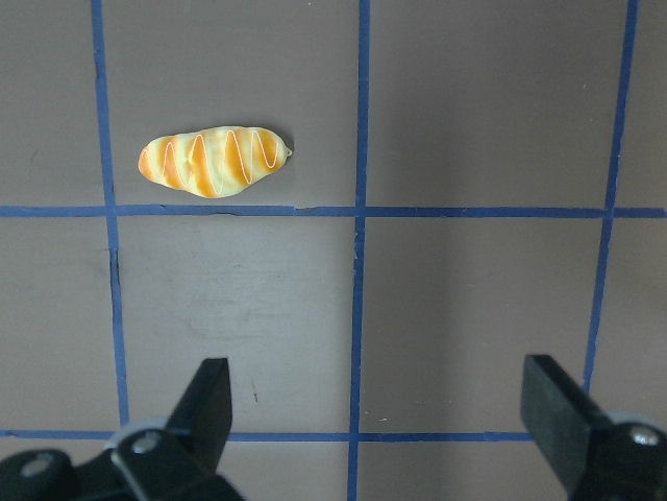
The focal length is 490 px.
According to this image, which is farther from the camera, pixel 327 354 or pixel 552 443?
pixel 327 354

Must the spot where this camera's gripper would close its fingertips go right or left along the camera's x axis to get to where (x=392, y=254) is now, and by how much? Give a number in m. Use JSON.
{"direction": "right", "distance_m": 0.038}

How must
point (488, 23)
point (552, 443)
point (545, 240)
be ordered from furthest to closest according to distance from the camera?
1. point (545, 240)
2. point (488, 23)
3. point (552, 443)

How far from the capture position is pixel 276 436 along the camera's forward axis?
51.6cm

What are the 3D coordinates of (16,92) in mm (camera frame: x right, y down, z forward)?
(-300, -144, 446)

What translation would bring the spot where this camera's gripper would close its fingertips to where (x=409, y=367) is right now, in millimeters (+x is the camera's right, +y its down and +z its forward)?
(57, 84, 342)

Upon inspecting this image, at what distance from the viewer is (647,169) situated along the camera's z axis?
0.462 metres

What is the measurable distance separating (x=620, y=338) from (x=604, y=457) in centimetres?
46.5

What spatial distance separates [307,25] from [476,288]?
0.965 ft

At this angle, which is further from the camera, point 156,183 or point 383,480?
point 383,480

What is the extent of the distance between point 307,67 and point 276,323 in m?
0.247

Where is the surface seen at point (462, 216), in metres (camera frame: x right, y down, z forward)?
(0.116, -0.031, 0.470)

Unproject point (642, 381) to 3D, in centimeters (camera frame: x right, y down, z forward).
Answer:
(31.2, 13.8, 50.5)

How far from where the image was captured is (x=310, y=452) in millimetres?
520

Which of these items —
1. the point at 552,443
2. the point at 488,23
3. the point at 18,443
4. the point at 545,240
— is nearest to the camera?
the point at 552,443

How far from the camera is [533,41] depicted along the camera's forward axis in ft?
1.440

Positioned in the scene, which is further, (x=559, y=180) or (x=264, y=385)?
(x=264, y=385)

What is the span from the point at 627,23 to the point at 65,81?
0.513 m

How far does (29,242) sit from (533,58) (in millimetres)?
507

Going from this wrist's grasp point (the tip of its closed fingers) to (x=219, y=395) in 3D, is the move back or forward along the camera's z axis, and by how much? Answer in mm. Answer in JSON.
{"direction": "back", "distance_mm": 32}

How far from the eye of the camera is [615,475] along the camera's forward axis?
8.5 centimetres

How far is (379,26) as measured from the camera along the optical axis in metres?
0.436

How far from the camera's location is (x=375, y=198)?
0.467m

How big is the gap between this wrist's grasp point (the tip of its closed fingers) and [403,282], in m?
0.328

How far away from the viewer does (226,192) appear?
44.1 centimetres

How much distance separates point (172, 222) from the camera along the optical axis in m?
0.471

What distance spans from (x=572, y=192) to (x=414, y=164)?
0.508 feet
